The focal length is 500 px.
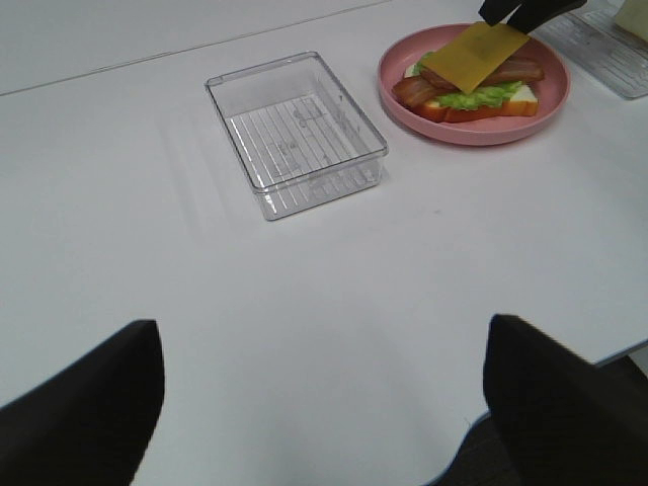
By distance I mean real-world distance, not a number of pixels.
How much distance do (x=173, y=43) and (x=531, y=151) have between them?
0.487m

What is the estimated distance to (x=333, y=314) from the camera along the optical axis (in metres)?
0.404

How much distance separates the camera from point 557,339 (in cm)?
38.2

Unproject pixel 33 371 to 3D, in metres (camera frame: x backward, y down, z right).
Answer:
(-0.385, 0.114, -0.220)

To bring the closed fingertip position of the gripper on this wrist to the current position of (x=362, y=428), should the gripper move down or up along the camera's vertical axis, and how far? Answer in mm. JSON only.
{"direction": "down", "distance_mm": 111}

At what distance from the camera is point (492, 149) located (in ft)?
1.718

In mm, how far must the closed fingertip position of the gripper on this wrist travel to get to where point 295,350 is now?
274

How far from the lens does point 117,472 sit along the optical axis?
3.82 inches

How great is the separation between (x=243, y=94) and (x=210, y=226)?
0.586 feet

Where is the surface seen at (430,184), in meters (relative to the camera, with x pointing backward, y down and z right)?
(-0.494, -0.036, 0.107)

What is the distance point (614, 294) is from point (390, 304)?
0.179 m

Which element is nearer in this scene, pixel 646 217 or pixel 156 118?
pixel 646 217

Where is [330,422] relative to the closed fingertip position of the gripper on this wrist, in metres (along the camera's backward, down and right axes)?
(-0.228, 0.108, 0.006)

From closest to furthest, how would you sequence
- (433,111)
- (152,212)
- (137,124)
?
(152,212) → (433,111) → (137,124)

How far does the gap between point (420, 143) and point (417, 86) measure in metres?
0.064

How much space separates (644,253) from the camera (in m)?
0.430

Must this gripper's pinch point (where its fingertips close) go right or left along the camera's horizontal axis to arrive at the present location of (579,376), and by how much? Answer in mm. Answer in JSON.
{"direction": "right", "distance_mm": 45}

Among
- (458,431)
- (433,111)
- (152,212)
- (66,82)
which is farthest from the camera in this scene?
(66,82)

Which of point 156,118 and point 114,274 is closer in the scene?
point 114,274

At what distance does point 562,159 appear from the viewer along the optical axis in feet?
1.670

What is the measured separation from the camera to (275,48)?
67.3 centimetres

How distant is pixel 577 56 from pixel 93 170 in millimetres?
579

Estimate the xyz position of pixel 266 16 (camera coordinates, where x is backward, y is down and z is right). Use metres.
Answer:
(-0.729, -0.297, -0.081)

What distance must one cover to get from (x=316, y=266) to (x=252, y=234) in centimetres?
7.1

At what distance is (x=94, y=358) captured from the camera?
0.315ft

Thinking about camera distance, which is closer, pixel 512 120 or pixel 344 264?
pixel 344 264

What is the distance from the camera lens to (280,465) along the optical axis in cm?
33.3
